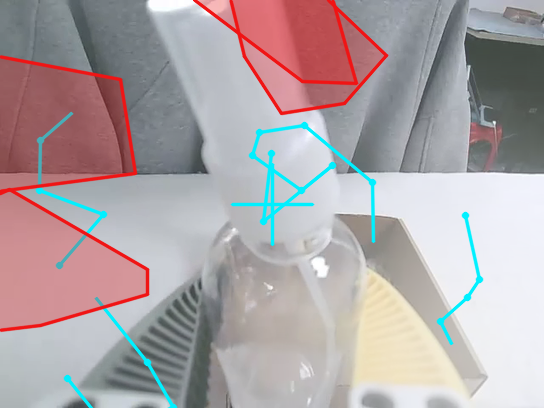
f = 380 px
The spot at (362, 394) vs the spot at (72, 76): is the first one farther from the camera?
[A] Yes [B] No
[B] No
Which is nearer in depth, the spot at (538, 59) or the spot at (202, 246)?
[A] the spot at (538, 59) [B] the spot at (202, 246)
[B] the spot at (202, 246)
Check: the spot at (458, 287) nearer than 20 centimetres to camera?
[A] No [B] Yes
[A] No
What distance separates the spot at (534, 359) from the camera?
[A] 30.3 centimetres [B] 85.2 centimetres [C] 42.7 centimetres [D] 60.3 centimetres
[A] 30.3 centimetres
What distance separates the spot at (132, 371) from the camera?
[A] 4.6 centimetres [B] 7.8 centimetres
[B] 7.8 centimetres
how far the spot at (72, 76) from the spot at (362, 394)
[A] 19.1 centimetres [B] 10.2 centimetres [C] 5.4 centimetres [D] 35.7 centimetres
[D] 35.7 centimetres
